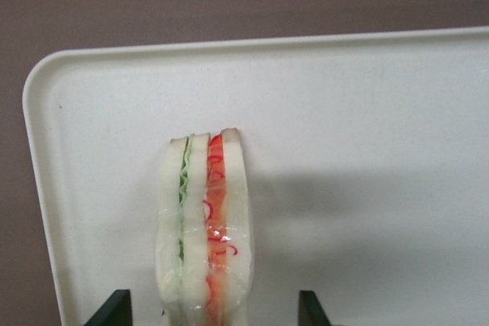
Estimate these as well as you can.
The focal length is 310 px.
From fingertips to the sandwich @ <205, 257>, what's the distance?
About 0.026 m.
